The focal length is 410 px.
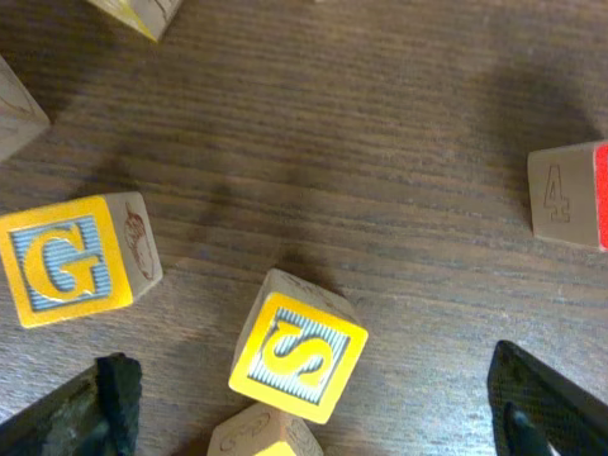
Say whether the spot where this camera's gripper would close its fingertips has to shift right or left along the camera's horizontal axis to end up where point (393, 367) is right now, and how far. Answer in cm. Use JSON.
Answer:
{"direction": "right", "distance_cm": 3.4}

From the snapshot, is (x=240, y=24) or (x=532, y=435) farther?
(x=240, y=24)

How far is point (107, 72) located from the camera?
0.133 metres

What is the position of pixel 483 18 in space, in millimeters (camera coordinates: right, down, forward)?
(61, -71, 139)

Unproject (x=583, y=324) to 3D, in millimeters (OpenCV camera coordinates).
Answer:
(104, 36, 153)

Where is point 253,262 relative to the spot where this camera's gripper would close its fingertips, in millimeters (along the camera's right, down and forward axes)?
(-16, -22, 47)

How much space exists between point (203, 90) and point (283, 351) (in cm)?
8.7

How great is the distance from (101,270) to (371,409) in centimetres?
10.5

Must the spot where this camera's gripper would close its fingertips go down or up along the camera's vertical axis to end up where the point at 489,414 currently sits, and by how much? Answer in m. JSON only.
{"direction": "down", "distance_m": 0.036}

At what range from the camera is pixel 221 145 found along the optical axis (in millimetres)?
138

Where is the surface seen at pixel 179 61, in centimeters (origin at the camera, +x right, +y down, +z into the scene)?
(-4.1, -5.5, 13.4)

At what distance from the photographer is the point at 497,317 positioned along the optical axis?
150mm

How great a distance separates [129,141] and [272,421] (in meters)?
0.102

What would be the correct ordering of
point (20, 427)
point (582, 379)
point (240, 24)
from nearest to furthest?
point (20, 427) → point (240, 24) → point (582, 379)

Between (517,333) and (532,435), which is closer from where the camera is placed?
(532,435)

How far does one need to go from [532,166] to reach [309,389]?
104 millimetres

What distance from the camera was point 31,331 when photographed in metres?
0.140

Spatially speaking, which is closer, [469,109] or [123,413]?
[123,413]

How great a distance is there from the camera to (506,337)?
15.1cm

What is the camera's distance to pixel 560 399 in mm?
69

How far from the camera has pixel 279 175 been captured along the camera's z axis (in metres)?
0.140

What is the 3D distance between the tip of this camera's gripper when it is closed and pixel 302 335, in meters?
0.019

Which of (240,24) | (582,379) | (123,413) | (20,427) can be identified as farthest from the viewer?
(582,379)

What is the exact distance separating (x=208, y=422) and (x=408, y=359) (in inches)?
2.99

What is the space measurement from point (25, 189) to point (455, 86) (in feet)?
0.489

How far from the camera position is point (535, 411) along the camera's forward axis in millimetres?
76

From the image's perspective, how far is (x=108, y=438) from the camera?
85mm
